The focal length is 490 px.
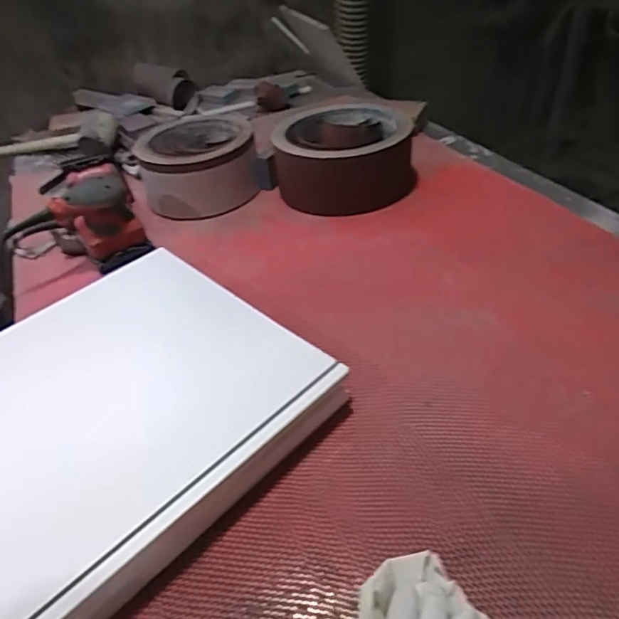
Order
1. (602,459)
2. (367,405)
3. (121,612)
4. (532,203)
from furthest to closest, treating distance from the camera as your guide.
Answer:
(532,203) → (367,405) → (602,459) → (121,612)

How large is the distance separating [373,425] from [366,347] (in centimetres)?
11.6

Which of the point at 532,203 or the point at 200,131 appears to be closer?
the point at 532,203

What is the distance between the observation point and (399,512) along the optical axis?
1.598ft

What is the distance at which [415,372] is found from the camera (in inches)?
23.93

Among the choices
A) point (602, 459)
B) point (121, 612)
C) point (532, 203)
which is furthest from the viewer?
point (532, 203)

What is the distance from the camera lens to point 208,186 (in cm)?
91.8

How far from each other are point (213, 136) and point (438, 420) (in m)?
0.694

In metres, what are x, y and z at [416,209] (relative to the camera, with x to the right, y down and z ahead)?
(0.194, -0.181, 0.897)

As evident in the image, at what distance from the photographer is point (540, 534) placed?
1.485 ft

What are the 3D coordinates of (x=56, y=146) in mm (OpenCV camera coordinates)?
(-656, -424, 1282)

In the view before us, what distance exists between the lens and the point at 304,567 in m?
0.462

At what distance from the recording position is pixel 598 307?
0.675 metres

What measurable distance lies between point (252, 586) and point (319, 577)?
62 mm

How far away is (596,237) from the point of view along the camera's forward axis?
77.2 cm

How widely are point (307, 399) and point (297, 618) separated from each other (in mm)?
195

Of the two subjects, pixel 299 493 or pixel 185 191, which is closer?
pixel 299 493

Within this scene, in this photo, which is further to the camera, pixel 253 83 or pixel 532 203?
pixel 253 83

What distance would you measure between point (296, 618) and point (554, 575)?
0.227m

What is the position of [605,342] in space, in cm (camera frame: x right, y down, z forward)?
(37.8, 4.2, 63.1)

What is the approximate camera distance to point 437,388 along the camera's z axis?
0.587 metres

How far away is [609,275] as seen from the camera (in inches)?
28.13

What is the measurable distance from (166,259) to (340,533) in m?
0.448
